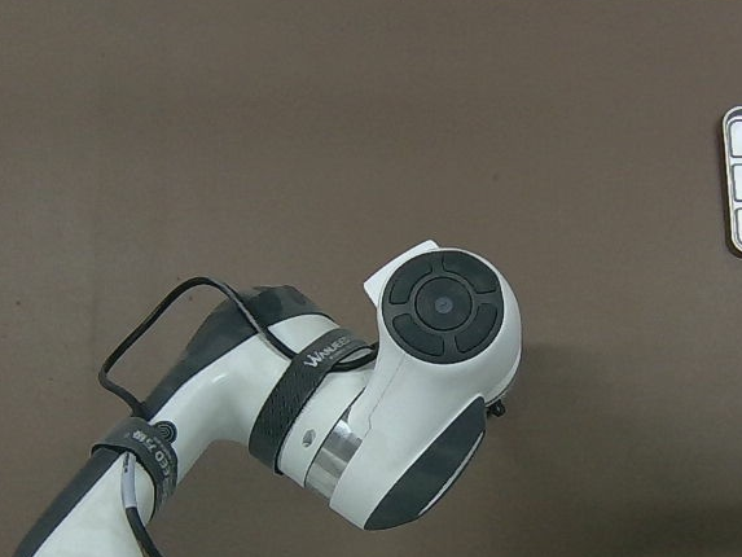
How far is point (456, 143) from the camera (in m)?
0.877
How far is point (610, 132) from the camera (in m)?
0.879
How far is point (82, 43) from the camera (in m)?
0.880
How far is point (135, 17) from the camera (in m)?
0.881
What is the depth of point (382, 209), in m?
0.872
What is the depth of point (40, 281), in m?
0.851
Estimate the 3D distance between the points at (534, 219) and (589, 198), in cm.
5.9
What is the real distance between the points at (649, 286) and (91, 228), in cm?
54.3
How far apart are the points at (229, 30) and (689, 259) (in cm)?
50.9
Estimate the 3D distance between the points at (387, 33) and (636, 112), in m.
0.259
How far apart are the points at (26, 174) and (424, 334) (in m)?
0.597
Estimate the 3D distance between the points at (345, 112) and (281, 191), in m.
0.101
